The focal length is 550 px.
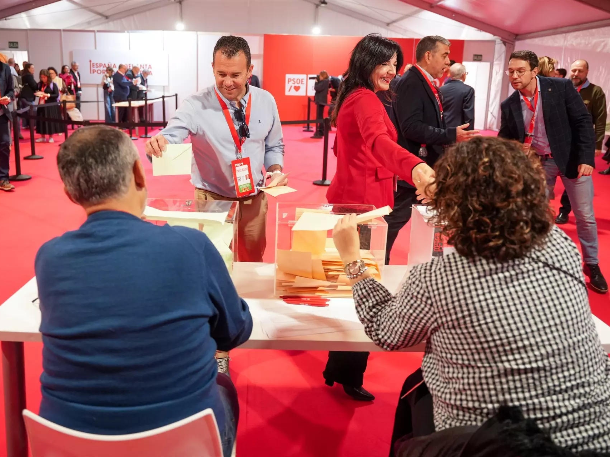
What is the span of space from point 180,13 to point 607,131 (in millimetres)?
12172

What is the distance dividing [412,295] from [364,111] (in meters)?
1.27

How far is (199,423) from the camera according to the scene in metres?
1.08

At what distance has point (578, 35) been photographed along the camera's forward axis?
11346 millimetres

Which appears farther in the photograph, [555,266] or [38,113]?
[38,113]

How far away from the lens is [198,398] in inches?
46.6

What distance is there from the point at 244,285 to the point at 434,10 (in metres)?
14.3

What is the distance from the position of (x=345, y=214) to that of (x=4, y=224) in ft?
13.8

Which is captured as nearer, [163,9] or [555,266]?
[555,266]

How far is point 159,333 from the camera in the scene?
43.2 inches

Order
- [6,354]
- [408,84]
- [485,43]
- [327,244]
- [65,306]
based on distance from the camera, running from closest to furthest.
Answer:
[65,306], [6,354], [327,244], [408,84], [485,43]

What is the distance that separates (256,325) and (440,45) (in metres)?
2.39

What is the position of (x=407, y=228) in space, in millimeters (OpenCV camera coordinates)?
(932, -1, 4993)

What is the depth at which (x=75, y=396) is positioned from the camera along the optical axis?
1.11 meters

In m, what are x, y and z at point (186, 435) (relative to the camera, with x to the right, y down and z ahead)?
(-0.23, 0.41, 1.08)

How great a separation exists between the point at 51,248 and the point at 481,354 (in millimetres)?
938

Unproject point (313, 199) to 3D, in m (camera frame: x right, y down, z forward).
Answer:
(0.10, -0.33, 6.29)

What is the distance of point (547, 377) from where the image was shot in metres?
1.16

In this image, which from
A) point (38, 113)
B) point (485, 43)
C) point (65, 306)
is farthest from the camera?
point (485, 43)

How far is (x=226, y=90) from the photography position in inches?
97.2

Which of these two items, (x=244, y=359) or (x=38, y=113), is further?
(x=38, y=113)

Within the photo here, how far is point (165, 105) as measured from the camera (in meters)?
15.1

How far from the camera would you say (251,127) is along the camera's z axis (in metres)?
2.64
